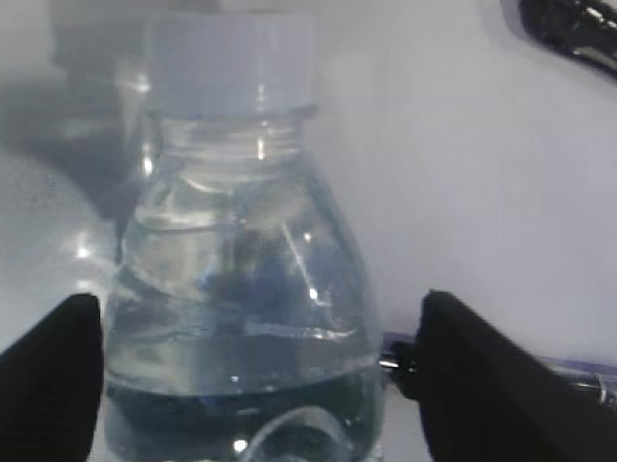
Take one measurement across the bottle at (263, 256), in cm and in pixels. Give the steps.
Real size ≈ 6.1 cm
Edge pixels: (122, 256), (357, 256)
Size in pixels = 357 - 122 = 235 px
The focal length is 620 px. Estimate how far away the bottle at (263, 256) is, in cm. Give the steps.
Distance from the camera = focal length · real size / size in pixels = 620 · 6.1 / 235 = 16.1 cm
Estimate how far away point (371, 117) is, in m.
0.158
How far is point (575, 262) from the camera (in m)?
0.183
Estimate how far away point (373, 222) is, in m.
0.166
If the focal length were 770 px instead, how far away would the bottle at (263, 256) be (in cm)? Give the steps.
Distance from the camera = focal length · real size / size in pixels = 770 · 6.1 / 235 = 20.0 cm
